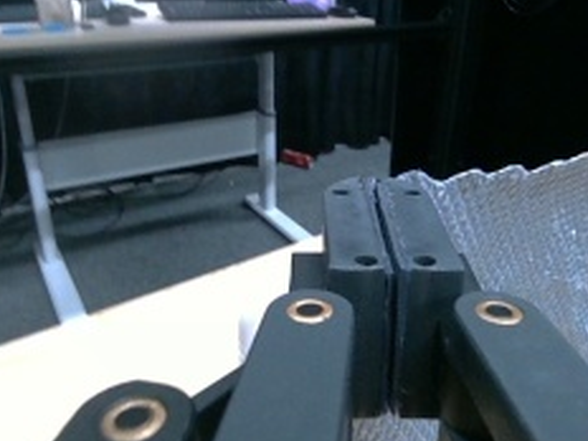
Let me know the depth of the spot at (13, 26). Measure in metres.
Answer:
1.16 m
Give the depth of the spot at (244, 82) relative to the camera. Measure in metres.
Answer:
2.16 m
If I'm looking through this camera, how far away is the spot at (97, 148) (metres)?
Answer:
1.62 m
Is the spot at (100, 173) out past 1 m from the camera?
Answer:
Yes
